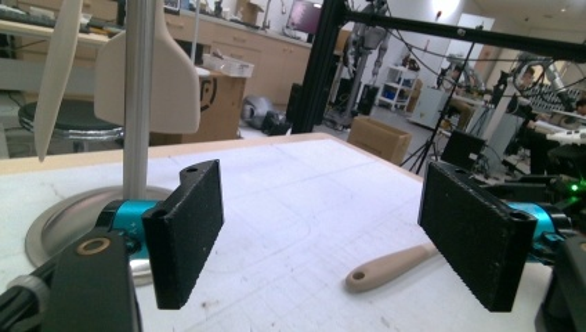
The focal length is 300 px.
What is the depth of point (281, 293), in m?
0.248
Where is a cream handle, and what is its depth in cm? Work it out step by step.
Pixel: (383, 269)
Edges: (386, 254), (395, 277)
Apparent span = sqrt((395 - 386)^2 + (277 - 254)^2) = 25 px
Actual span: about 2.3 cm
Depth = focal length * actual span / apparent span = 300 * 2.3 / 25 = 27.6 cm
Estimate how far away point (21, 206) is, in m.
0.265
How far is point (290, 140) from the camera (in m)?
0.672
